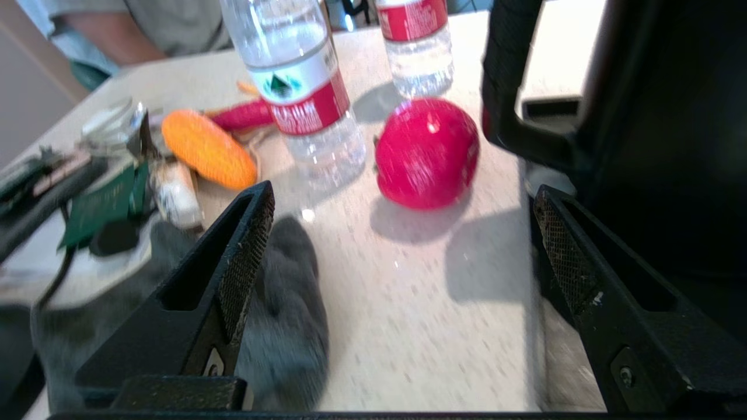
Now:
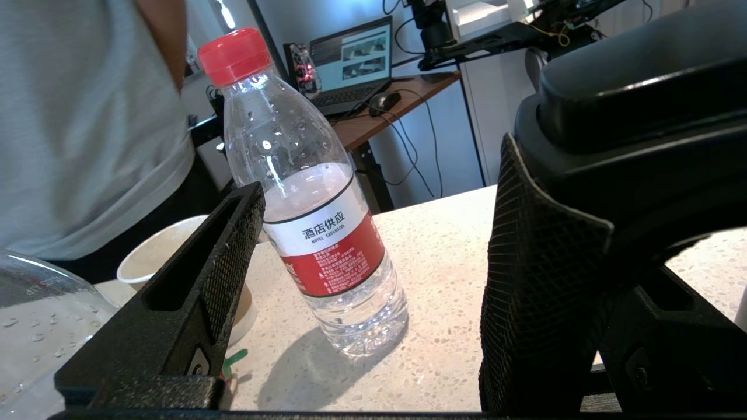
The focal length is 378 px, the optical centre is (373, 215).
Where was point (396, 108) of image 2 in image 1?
out of view
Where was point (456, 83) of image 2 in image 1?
out of view
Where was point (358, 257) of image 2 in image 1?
[431, 15]
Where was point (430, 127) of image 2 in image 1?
out of view
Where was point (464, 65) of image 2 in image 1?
out of view
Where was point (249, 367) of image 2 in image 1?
hidden
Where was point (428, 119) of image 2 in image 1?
out of view
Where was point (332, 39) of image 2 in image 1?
out of view
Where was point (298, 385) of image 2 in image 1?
[373, 111]
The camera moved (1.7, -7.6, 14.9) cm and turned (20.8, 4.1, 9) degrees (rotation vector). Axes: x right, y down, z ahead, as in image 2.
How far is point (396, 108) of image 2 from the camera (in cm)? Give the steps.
Same point in image 1: out of view, so can't triangulate
Depth by eye ≈ 93.3 cm
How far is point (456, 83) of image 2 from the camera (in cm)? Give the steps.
Same point in image 1: out of view, so can't triangulate
Depth by eye ≈ 144.5 cm
